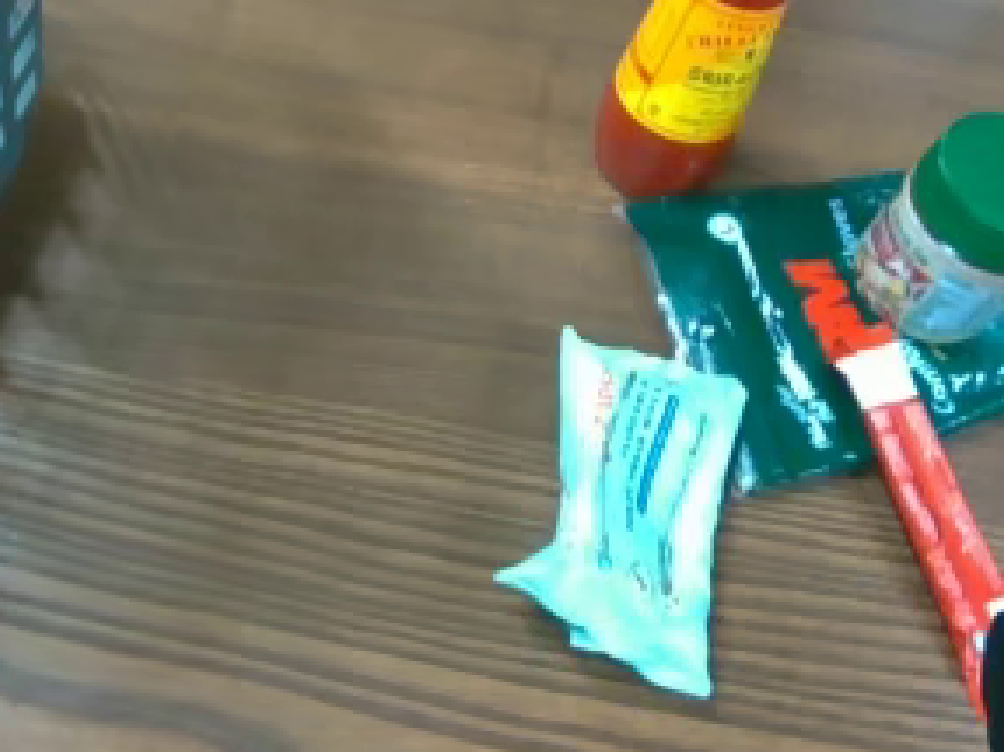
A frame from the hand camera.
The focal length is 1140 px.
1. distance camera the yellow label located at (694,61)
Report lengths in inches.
18.2 inches
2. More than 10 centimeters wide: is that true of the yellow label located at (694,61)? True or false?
False
